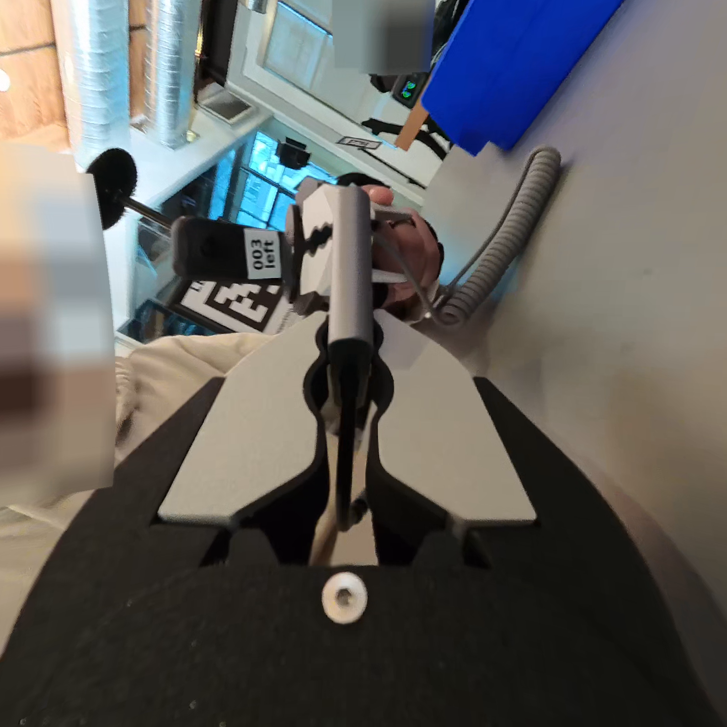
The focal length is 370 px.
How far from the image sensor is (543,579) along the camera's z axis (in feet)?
0.190

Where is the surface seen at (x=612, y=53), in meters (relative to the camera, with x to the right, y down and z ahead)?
(0.176, -0.220, 0.255)

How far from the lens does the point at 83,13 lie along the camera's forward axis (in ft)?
6.791

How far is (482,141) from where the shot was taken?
0.354 m

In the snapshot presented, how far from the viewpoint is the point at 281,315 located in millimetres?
847

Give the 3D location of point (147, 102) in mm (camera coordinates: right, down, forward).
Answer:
(-1994, -2402, 3176)

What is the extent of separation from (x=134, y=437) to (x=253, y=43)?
18.685 feet

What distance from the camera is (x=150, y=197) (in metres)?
3.032

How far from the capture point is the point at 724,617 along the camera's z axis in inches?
3.33

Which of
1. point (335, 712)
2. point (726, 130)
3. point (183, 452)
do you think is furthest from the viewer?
point (726, 130)

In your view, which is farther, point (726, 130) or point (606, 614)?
point (726, 130)

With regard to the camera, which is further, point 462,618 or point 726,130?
point 726,130

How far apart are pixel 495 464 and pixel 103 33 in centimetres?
351.5

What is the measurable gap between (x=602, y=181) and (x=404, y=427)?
198 mm

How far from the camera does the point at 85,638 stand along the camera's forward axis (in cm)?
4.9

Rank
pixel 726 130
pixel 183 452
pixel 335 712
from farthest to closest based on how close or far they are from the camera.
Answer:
1. pixel 726 130
2. pixel 183 452
3. pixel 335 712

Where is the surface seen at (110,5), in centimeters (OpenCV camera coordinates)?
(-162.1, -229.0, 216.5)

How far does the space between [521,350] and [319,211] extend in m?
0.133

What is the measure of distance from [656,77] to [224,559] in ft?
0.951

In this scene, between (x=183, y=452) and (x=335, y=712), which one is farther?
(x=183, y=452)

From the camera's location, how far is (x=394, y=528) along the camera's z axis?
0.076 metres

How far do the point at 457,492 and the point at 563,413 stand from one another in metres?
0.101

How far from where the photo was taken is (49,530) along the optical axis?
326 mm
